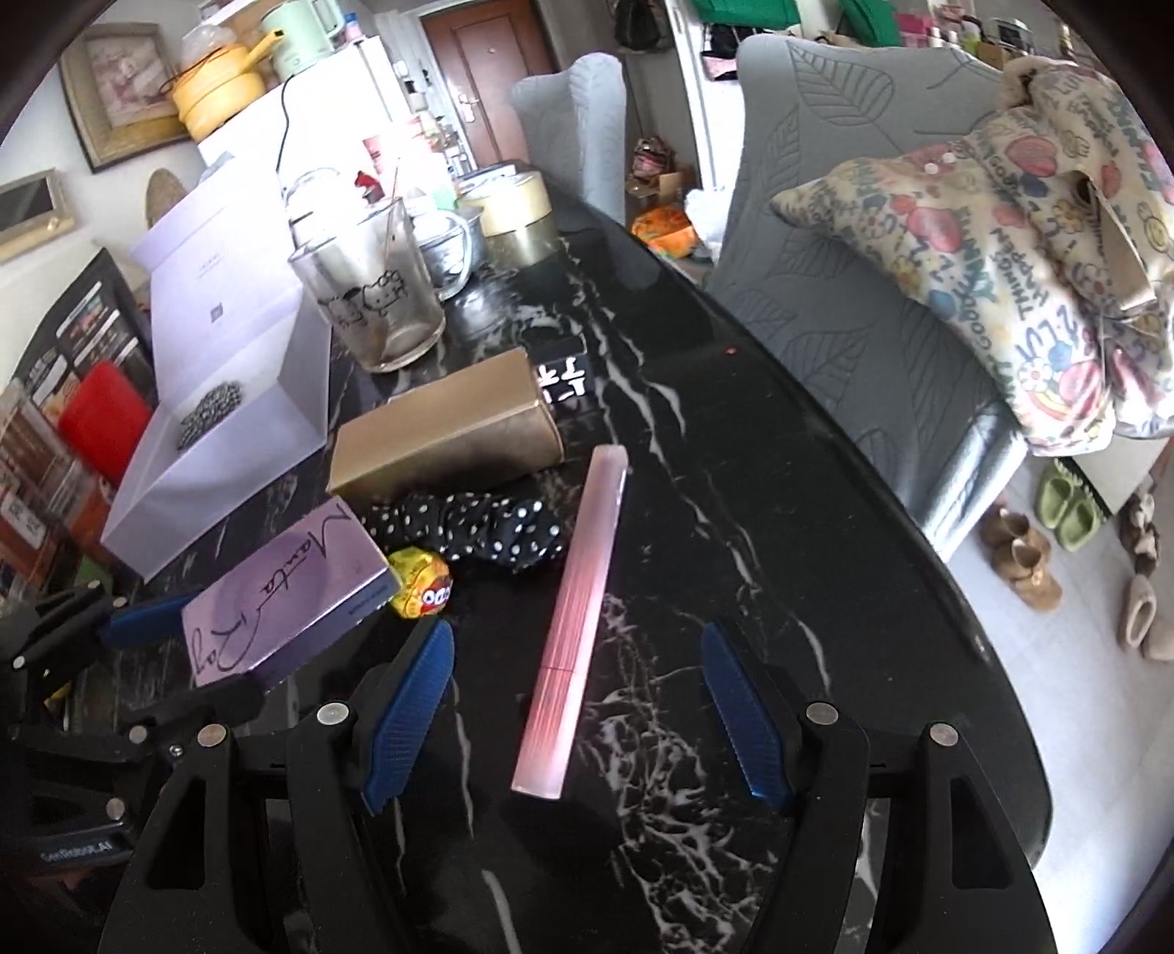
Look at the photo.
How much jaw opening does the long pink ribbed bar require? Give it in m. Reply in plain English.
Answer:
Around 0.015 m, I'd say.
Find the distance between the long pink ribbed bar and the camera. Give it in m. Reply in plain English.
Answer:
0.120 m.
